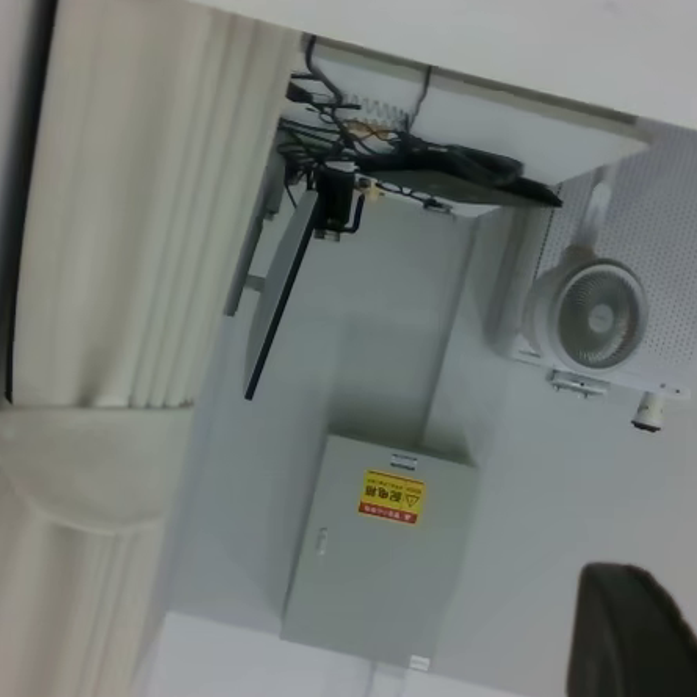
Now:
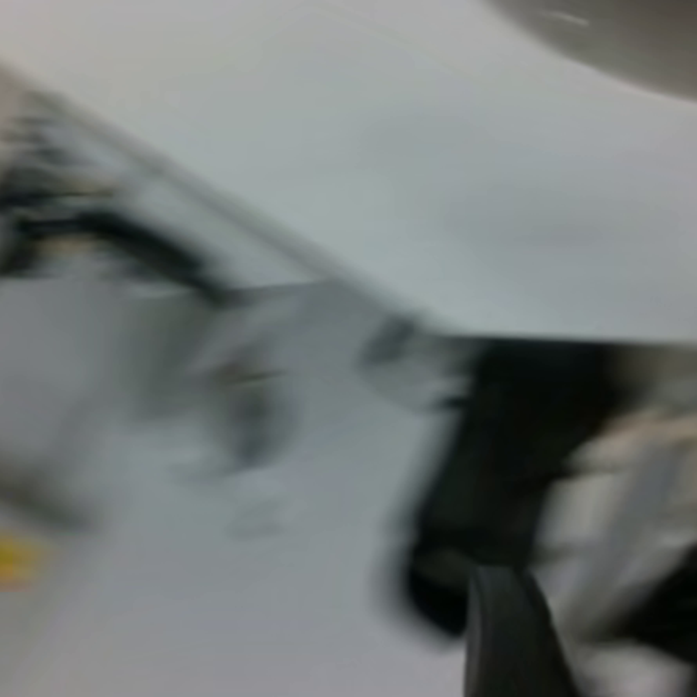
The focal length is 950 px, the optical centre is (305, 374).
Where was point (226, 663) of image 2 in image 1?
hidden
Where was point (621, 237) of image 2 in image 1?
out of view
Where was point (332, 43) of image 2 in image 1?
out of view
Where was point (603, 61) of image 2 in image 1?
out of view
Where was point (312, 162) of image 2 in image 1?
[627, 12]
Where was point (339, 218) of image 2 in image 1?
[673, 70]
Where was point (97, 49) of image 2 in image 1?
out of view
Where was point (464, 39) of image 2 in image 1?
out of view
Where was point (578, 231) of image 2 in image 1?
out of view
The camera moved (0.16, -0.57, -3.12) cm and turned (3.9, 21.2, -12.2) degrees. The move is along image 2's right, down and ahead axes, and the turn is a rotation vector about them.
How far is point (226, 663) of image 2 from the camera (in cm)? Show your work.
Match in image 1: hidden, so can't triangulate
Depth ≈ 171.6 cm
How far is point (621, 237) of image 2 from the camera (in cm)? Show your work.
Match in image 1: out of view, so can't triangulate
Depth ≈ 47.3 cm
